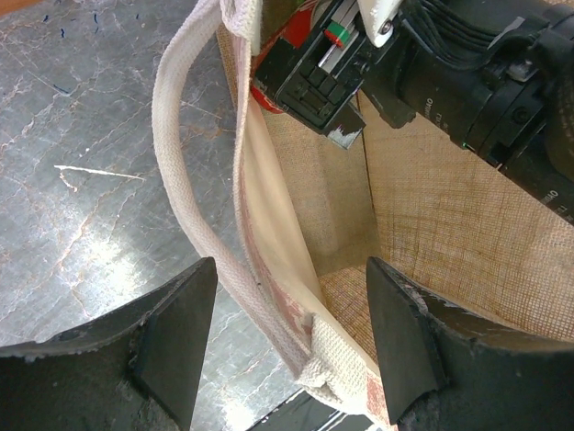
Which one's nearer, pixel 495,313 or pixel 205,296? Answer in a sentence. Comparing pixel 495,313 and pixel 205,296, the smaller distance from the camera belongs to pixel 205,296.
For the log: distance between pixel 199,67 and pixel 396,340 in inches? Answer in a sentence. A straight line from pixel 199,67 to pixel 396,340 would be 11.7 inches long.
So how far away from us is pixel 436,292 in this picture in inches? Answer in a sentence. From the viewpoint of this photo, pixel 436,292 is 12.9 inches away.
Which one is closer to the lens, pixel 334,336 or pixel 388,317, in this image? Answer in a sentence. Of pixel 334,336 and pixel 388,317, the camera is closer to pixel 388,317.
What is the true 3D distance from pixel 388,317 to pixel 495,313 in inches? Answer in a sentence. The distance from pixel 388,317 to pixel 495,313 is 7.9 inches.
